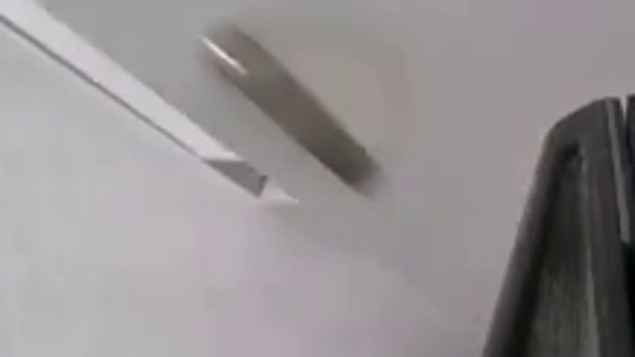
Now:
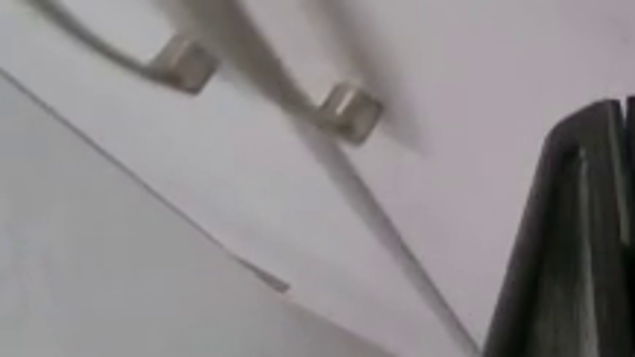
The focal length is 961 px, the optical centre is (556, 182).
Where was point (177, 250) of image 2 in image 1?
[165, 211]
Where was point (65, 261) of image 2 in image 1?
[79, 255]
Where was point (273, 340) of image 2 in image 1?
[270, 246]
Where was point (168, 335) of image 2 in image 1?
[184, 275]
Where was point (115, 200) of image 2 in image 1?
[100, 194]
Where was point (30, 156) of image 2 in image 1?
[16, 188]
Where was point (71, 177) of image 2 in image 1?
[56, 190]
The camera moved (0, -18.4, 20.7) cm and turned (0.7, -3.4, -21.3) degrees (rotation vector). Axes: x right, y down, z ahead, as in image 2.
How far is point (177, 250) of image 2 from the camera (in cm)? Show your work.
In image 1: (165, 211)
Lens distortion: small
Without the rotation = (165, 211) rotated by (-0.7, 3.4, 21.3) degrees = (242, 91)
Shift in y = 91 - 250 = -159 px
Pixels from centre = 91 - 182 = -91 px
Depth = (focal length · move down - pixels from centre · move ahead) / shift = (961 · (-18.4) - (-91) · 20.7) / (-159) = (-17682.4 - (-1883.7)) / (-159) = -15798.7 / (-159) = 99.4 cm
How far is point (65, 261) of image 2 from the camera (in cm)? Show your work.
In image 1: (79, 255)
Lens distortion: small
Without the rotation = (79, 255) rotated by (-0.7, 3.4, 21.3) degrees = (151, 101)
Shift in y = 101 - 261 = -160 px
Pixels from centre = 101 - 182 = -81 px
Depth = (focal length · move down - pixels from centre · move ahead) / shift = (961 · (-18.4) - (-81) · 20.7) / (-160) = (-17682.4 - (-1676.7)) / (-160) = -16005.7 / (-160) = 100.0 cm
